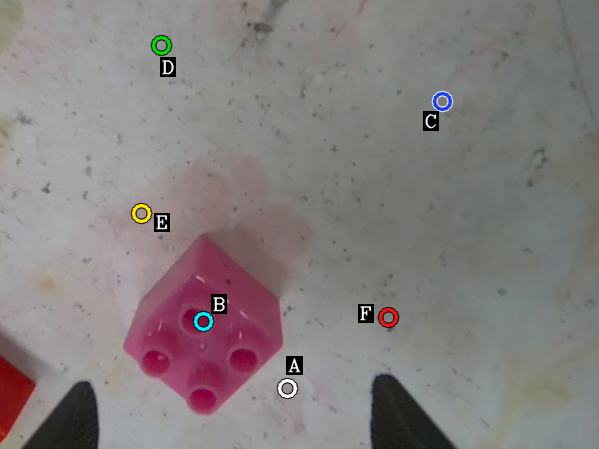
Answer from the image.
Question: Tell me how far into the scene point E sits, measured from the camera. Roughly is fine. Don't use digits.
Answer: Thirteen centimetres.

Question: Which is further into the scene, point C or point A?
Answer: Point A.

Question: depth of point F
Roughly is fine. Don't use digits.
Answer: Fifteen centimetres.

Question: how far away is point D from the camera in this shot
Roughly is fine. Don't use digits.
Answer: Eleven centimetres.

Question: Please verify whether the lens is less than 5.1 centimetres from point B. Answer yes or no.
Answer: No.

